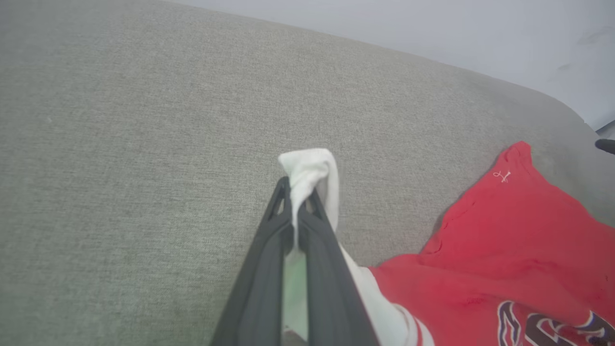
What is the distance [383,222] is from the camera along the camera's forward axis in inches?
7.86

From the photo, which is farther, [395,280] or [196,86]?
[196,86]

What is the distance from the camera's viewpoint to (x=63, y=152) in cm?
16.8

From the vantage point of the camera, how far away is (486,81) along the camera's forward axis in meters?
0.429

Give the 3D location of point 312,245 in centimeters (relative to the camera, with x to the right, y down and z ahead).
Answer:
(0.2, 2.4, 7.1)

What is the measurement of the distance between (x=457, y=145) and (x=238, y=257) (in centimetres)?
26.9

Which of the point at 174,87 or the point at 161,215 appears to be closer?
the point at 161,215

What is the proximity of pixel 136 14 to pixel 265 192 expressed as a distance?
12.13 inches

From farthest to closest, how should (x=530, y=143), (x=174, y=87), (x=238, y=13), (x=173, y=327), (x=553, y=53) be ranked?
1. (x=553, y=53)
2. (x=238, y=13)
3. (x=530, y=143)
4. (x=174, y=87)
5. (x=173, y=327)

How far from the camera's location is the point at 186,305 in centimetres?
13.7

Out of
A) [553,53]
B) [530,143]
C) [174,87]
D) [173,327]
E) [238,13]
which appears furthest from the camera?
[553,53]

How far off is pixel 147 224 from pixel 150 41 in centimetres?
22.1

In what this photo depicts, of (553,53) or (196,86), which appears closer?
(196,86)

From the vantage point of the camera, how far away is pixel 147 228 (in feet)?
0.504

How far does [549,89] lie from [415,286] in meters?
0.925

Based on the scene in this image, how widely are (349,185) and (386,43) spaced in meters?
0.500

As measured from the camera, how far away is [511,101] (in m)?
0.399

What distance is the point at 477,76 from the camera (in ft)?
1.441

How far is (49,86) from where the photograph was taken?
0.648ft

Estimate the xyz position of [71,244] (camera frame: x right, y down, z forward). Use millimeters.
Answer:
(-145, 49, 139)

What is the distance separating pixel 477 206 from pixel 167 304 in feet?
0.881

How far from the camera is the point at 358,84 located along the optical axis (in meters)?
0.300

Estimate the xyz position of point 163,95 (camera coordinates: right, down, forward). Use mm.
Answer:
(-133, -64, 217)
